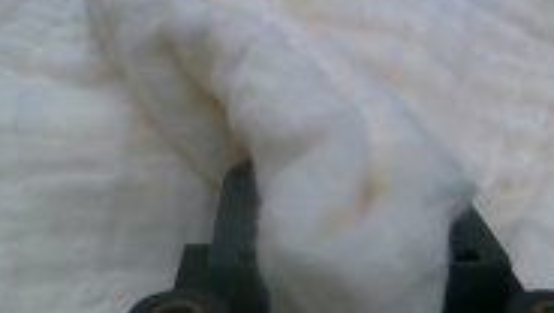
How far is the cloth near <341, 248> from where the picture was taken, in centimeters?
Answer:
I'd say 7.5cm.
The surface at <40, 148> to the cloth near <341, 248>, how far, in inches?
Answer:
My estimate is 1.8in.
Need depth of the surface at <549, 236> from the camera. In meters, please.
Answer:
Estimated at 0.098m.
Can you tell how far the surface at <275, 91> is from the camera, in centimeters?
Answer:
Close to 8.8cm.
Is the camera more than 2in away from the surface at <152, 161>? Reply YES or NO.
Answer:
YES
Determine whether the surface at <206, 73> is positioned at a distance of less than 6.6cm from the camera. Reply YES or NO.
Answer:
NO
